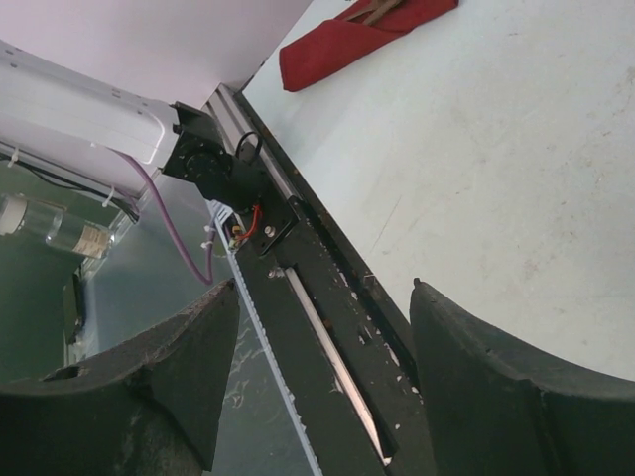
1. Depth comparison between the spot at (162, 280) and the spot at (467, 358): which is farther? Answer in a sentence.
In this photo, of the spot at (162, 280) and the spot at (467, 358), the more distant one is the spot at (162, 280).
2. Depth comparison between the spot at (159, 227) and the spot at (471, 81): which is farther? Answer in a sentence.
In this photo, of the spot at (159, 227) and the spot at (471, 81), the more distant one is the spot at (159, 227).
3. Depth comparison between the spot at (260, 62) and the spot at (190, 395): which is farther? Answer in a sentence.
In this photo, of the spot at (260, 62) and the spot at (190, 395), the more distant one is the spot at (260, 62).
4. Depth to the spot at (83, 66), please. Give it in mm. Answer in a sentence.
The camera depth at the spot at (83, 66) is 697 mm.
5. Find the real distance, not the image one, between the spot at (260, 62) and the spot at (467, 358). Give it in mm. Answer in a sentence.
The estimated distance from the spot at (467, 358) to the spot at (260, 62) is 811 mm.
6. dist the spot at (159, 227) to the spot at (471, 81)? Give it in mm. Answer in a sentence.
A straight line from the spot at (159, 227) to the spot at (471, 81) would be 573 mm long.
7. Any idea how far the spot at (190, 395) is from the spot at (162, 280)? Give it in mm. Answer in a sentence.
As the crow flies, the spot at (190, 395) to the spot at (162, 280) is 642 mm.
